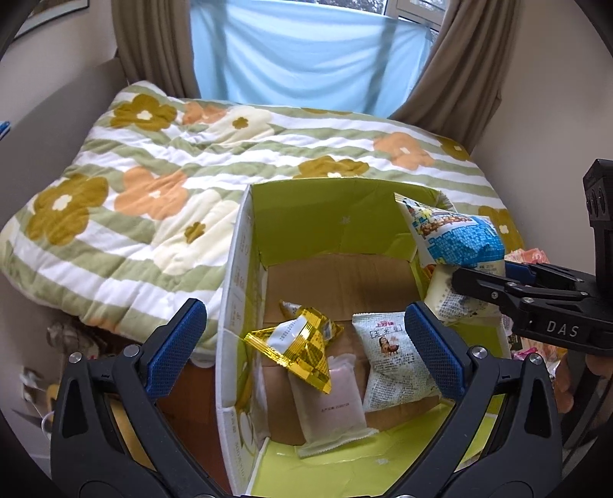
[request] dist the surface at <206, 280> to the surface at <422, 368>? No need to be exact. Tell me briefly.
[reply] About 47cm apart.
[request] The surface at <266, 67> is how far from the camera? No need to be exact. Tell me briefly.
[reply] Looks like 102cm.
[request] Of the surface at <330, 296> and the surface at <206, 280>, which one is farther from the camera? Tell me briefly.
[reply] the surface at <206, 280>
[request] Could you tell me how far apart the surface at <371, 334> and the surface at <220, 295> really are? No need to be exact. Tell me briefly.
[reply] ~35cm
